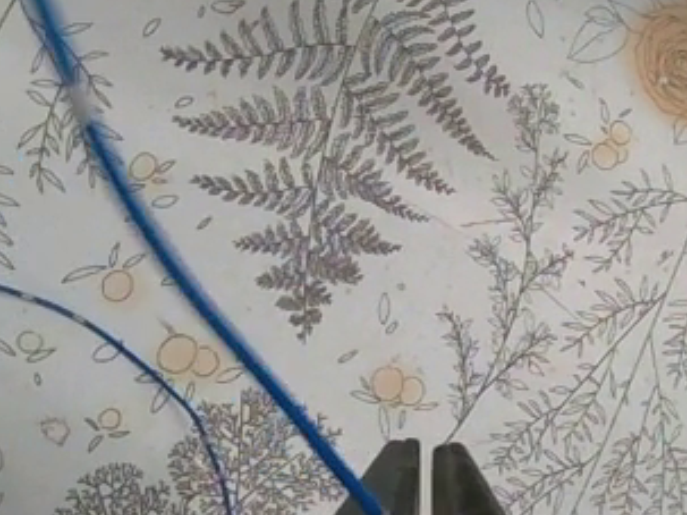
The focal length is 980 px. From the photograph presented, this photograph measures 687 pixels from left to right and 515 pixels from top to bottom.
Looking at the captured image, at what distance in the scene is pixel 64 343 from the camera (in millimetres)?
264

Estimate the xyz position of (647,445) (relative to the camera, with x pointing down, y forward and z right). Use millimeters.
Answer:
(60, 300, 97)

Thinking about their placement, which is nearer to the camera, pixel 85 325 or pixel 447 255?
pixel 85 325

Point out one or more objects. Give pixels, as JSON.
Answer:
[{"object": "thin blue cable", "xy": [139, 214]}]

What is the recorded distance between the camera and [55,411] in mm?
260

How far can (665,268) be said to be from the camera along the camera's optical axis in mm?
314

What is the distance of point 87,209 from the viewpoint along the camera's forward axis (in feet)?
0.893

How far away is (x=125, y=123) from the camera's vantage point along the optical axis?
0.279 metres

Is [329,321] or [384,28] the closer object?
[329,321]

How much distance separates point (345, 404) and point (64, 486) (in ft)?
0.256

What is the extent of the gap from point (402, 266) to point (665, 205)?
9.6 cm

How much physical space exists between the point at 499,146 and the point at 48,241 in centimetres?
13.6

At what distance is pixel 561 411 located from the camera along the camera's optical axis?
0.968 feet

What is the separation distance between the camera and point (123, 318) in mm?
269

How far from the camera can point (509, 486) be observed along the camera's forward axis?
28.6 cm

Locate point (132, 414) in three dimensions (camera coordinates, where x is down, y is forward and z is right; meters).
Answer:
(0.042, 0.265, -0.056)

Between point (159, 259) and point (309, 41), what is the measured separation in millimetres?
80

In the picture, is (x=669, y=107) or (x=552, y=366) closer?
(x=552, y=366)
